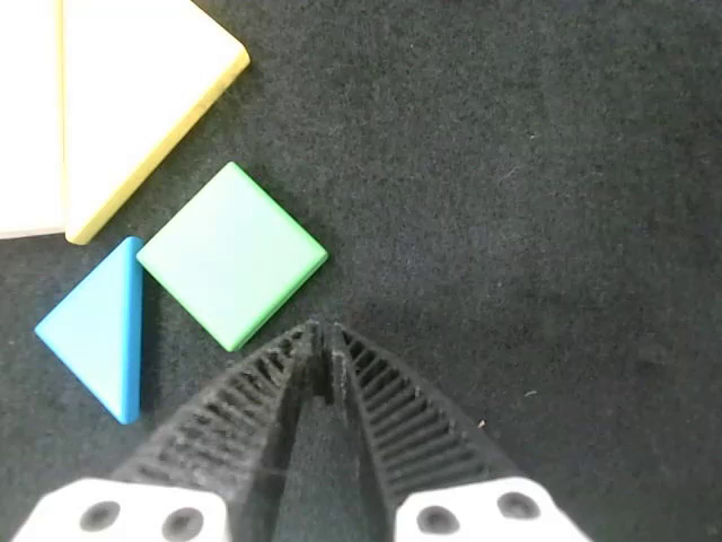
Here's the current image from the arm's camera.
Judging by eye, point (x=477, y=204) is 136 millimetres from the camera.
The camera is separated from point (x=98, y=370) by 128 millimetres.
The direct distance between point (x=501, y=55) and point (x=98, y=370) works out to 133 millimetres.
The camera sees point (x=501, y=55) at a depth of 139 millimetres.
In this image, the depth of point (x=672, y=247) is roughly 135 millimetres.
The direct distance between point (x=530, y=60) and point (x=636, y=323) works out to 75 millimetres.
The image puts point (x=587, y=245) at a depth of 135 millimetres.
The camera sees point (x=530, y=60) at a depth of 139 millimetres.
